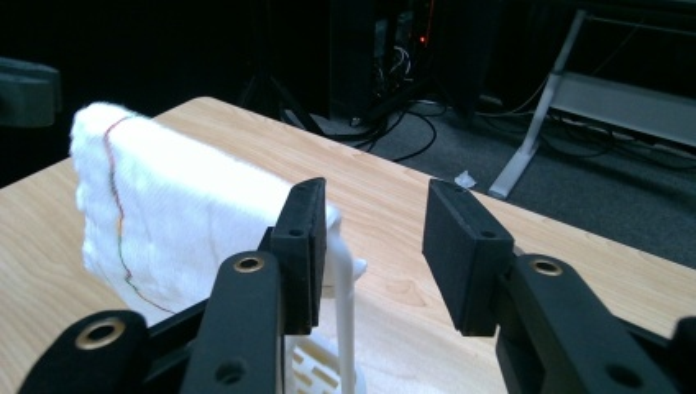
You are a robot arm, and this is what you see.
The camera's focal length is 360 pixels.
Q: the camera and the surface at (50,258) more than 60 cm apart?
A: no
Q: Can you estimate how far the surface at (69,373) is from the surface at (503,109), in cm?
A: They're about 211.3 cm apart.
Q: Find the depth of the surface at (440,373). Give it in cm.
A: Around 27.0 cm.
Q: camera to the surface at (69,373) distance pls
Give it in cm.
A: I'd estimate 4.8 cm.
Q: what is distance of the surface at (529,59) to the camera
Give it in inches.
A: 67.1 in.
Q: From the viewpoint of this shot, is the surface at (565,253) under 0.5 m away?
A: yes
